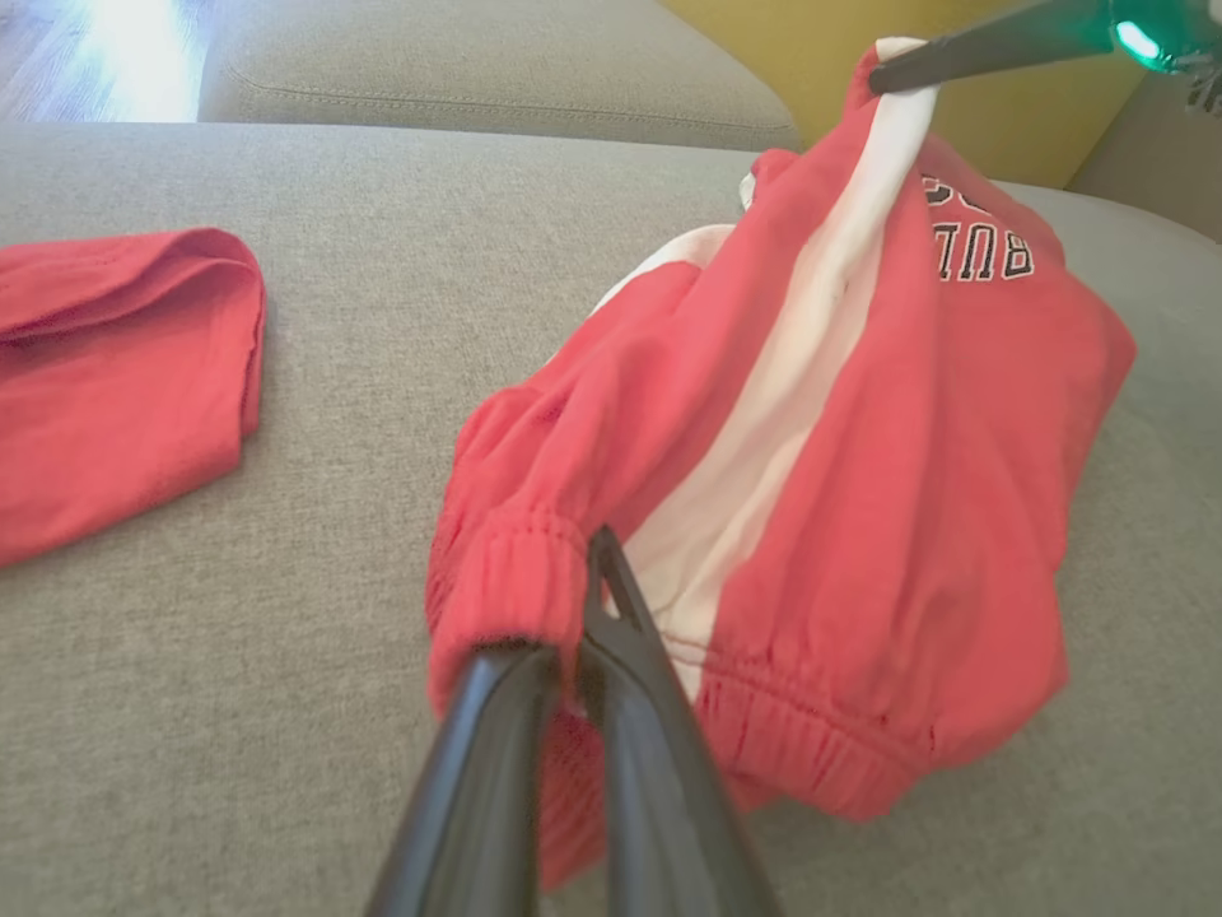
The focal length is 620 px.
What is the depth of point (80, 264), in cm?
16.7
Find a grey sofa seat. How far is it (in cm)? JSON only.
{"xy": [578, 68], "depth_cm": 53.6}
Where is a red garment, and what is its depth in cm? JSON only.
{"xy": [7, 392], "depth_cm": 14.7}
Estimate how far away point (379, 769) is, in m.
0.121
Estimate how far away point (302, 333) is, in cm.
19.1
